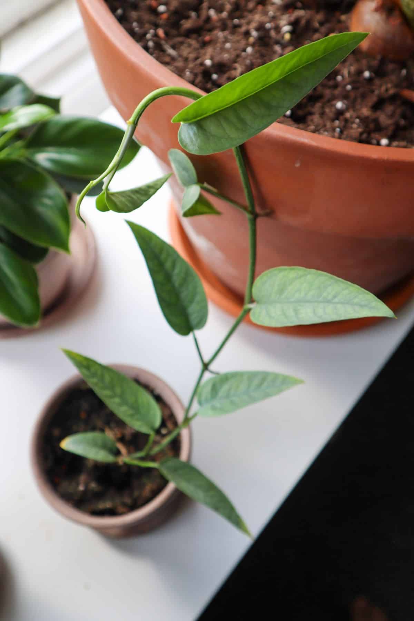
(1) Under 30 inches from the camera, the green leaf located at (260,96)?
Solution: yes
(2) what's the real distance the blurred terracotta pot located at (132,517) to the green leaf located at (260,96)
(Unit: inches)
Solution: approx. 11 inches
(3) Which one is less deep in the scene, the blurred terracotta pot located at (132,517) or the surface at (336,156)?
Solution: the surface at (336,156)
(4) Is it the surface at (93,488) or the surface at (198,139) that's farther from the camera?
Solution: the surface at (93,488)
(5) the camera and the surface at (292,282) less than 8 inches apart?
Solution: no
